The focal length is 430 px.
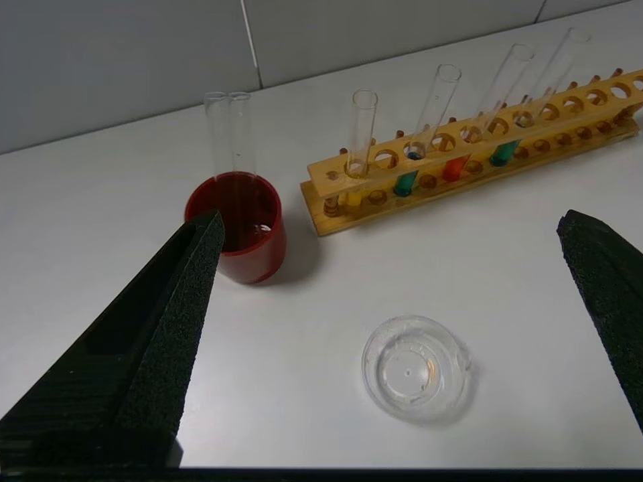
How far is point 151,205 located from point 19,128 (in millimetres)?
174

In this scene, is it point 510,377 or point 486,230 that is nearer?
point 510,377

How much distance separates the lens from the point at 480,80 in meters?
0.550

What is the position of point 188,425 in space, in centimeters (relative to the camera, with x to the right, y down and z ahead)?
(-11.6, 16.3, 39.1)

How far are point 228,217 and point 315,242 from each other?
0.307ft

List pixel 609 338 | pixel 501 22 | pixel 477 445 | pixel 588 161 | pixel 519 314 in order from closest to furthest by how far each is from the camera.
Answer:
pixel 609 338 < pixel 477 445 < pixel 519 314 < pixel 588 161 < pixel 501 22

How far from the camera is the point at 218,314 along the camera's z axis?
1.431 ft

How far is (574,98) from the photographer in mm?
426

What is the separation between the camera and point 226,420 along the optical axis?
15.45 inches

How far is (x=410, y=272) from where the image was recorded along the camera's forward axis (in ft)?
1.458

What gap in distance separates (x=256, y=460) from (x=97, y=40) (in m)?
0.424

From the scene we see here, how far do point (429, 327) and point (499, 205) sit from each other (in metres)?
0.167

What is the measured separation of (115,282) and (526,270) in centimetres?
42.5

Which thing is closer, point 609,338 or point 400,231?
point 609,338

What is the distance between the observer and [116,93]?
19.82 inches

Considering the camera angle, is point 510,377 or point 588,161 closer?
point 510,377

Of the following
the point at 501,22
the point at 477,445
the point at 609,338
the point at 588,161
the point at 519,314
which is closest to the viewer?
the point at 609,338

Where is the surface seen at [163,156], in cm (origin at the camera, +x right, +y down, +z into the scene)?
(-18.5, -10.0, 52.3)

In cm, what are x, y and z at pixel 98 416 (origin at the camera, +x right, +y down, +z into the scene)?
(-3.3, 2.6, 6.8)

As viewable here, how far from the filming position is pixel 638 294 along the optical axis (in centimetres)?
8.4

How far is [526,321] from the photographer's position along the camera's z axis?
41.4 centimetres

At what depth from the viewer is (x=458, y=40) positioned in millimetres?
581

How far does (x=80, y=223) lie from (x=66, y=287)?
0.074 meters
